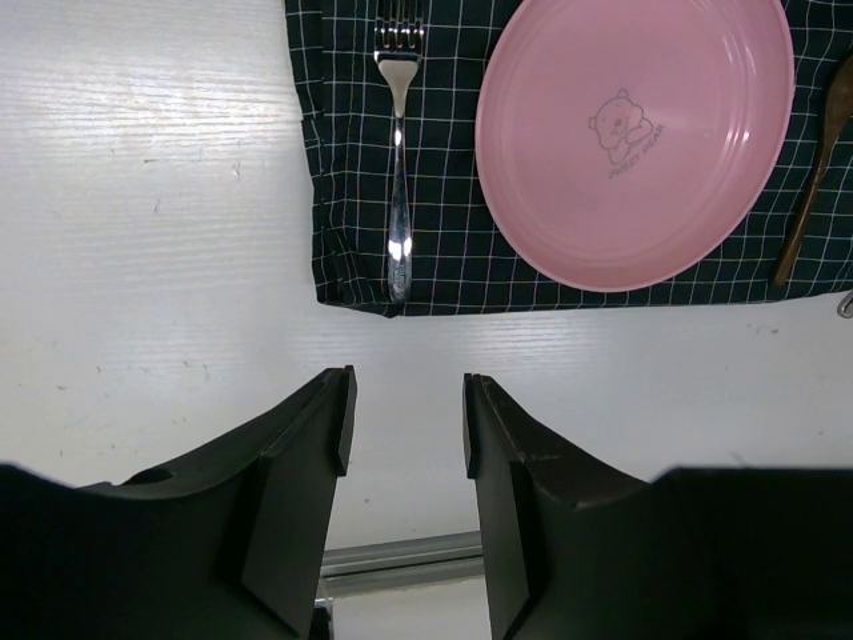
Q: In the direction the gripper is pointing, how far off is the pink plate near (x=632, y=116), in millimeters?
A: 223 millimetres
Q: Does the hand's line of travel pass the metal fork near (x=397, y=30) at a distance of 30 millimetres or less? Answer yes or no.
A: yes
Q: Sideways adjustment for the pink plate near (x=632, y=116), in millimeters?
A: right: 131 millimetres
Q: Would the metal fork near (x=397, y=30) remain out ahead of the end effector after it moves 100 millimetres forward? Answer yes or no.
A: yes
